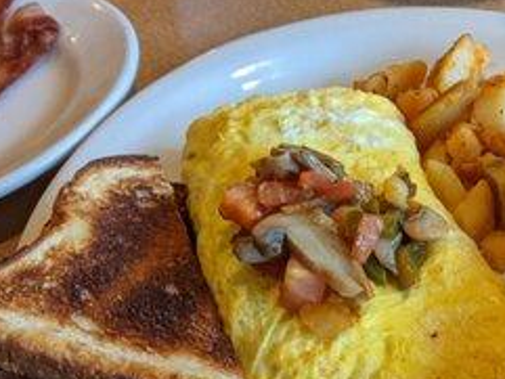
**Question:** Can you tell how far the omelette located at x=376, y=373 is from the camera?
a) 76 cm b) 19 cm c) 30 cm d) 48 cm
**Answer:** d)

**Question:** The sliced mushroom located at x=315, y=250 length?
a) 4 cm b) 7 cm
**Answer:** a)

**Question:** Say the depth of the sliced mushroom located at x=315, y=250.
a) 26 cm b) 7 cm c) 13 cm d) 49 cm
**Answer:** d)

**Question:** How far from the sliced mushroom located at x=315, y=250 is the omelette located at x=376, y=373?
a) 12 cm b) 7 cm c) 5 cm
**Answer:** c)

